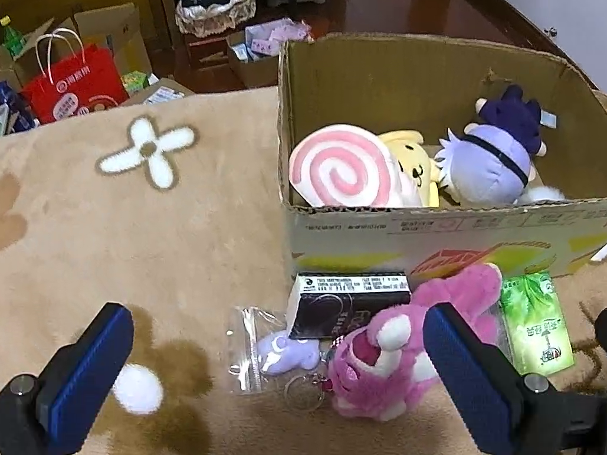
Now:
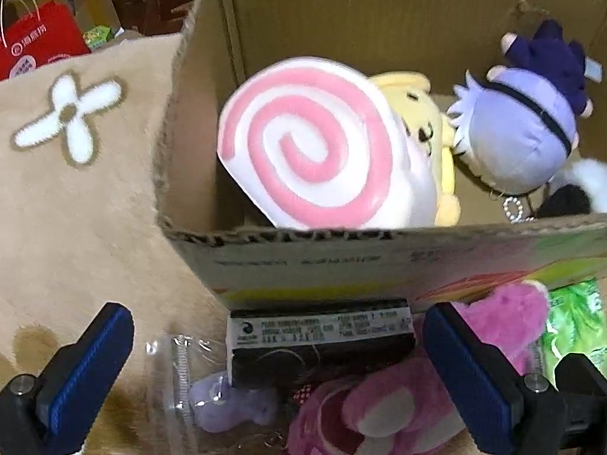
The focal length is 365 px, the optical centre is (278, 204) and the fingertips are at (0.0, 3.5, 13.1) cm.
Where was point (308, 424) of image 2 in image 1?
[343, 352]
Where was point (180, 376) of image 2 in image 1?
[250, 334]
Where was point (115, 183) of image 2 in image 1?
[195, 204]
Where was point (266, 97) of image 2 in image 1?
[320, 147]
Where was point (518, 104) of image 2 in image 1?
[483, 150]
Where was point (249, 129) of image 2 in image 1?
[310, 165]
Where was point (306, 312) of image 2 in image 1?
[343, 274]
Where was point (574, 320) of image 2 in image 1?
[528, 297]
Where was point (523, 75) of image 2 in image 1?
[488, 129]
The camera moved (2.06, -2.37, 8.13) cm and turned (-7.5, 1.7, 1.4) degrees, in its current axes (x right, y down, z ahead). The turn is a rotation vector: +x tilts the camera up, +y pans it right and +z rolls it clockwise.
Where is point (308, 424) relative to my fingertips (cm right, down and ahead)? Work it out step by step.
In image 1: (343, 352)
Lens distortion: too large to triangulate
Estimated depth ≈ 11.4 cm
Right of the camera ≈ 1.1 cm
Down from the camera ≈ 7.9 cm
Offset = (right, down, depth) - fingertips = (1.1, 7.9, 11.4) - (0.0, 3.5, 13.1) = (1.1, 4.4, -1.7) cm
Between the fingers? no
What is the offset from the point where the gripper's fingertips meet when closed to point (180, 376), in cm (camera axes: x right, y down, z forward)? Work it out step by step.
In image 1: (250, 334)
Lens distortion: too large to triangulate
Estimated depth ≈ 15.0 cm
Right of the camera ≈ -4.5 cm
Down from the camera ≈ 7.9 cm
Offset = (right, down, depth) - fingertips = (-4.5, 7.9, 15.0) - (0.0, 3.5, 13.1) = (-4.5, 4.4, 1.9) cm
Between the fingers? no
